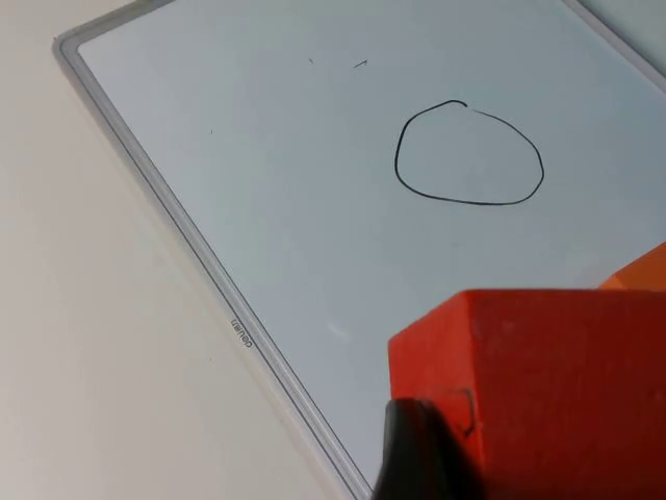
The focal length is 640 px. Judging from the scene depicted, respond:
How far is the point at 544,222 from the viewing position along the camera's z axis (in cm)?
44.8

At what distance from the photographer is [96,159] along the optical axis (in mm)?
464

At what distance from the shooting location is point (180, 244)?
1.424 ft

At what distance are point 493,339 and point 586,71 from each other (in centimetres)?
47.7

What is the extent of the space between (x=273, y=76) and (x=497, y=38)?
0.611 feet

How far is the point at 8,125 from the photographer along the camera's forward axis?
47.5 cm

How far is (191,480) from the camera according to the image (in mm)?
369

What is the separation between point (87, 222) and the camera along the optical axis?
441 millimetres

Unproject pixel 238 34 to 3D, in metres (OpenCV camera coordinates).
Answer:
(-0.079, -0.182, 0.516)

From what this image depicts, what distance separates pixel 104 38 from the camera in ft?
1.678

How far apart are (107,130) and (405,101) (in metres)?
0.223

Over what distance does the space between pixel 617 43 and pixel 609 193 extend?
0.148 m

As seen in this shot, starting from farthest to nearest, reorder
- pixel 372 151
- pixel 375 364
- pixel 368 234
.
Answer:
pixel 372 151 > pixel 368 234 > pixel 375 364

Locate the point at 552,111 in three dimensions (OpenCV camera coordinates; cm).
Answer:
(16.5, -11.5, 49.1)

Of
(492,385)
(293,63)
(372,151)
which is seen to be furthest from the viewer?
(293,63)

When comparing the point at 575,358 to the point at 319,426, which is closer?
the point at 575,358

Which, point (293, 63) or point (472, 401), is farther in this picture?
point (293, 63)

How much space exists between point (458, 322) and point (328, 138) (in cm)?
38.3

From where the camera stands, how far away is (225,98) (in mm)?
487

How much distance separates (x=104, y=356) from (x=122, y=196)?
4.60 inches

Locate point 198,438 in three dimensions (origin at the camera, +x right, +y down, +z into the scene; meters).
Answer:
(-0.082, 0.104, 0.380)

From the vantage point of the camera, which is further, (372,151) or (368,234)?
(372,151)

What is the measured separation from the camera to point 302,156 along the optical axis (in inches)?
18.33
